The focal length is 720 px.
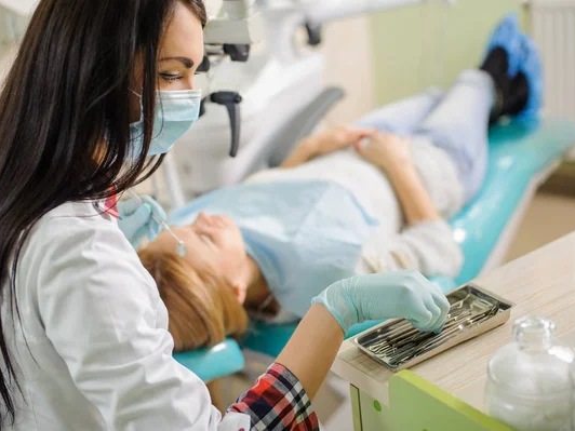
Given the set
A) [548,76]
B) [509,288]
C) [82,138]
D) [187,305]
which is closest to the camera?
[82,138]

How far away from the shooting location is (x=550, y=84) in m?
3.24

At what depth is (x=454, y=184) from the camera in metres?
2.18

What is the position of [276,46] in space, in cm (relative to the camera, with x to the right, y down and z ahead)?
(-4, -55, 235)

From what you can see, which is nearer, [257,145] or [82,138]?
[82,138]

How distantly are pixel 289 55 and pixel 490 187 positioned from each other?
30.9 inches

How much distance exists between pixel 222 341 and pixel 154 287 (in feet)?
2.15

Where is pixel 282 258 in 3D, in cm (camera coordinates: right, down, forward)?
(-1, 11, 178)

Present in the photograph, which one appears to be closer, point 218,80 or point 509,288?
point 509,288

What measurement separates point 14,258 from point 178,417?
0.27 meters

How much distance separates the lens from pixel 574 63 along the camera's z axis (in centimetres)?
314

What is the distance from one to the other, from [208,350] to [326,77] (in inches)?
88.2

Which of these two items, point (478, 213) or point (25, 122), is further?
point (478, 213)

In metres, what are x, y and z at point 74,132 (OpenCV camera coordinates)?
(-0.26, -0.10, 0.86)

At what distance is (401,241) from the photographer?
74.2 inches

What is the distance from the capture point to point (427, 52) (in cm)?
359

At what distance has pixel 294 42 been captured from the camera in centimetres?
242

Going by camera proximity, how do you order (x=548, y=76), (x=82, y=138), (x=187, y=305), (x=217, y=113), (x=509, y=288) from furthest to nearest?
1. (x=548, y=76)
2. (x=217, y=113)
3. (x=187, y=305)
4. (x=509, y=288)
5. (x=82, y=138)

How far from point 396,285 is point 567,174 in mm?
2717

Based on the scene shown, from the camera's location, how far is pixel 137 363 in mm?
838

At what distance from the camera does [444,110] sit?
248cm

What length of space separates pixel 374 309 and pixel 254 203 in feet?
3.15

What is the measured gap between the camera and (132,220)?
1.41 meters
